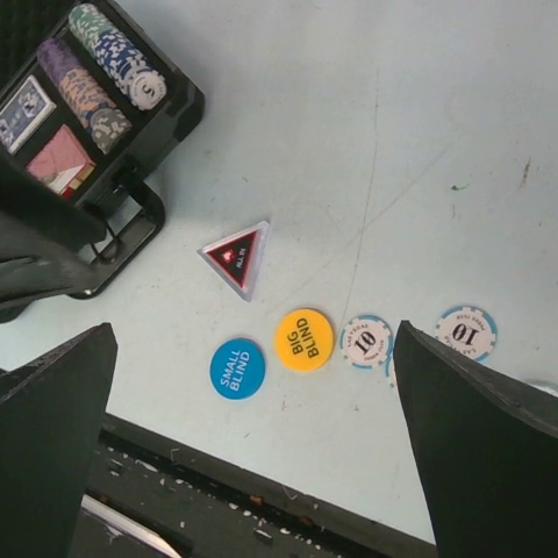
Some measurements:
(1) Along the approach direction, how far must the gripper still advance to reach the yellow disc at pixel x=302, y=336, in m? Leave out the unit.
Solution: 0.136
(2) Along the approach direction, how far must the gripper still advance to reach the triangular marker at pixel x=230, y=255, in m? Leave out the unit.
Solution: 0.220
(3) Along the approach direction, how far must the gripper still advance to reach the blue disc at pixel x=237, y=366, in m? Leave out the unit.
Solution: 0.127
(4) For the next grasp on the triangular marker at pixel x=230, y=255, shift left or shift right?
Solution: left
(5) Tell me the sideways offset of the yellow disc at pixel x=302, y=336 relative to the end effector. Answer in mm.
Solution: right: 38
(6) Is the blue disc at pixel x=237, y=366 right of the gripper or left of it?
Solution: left
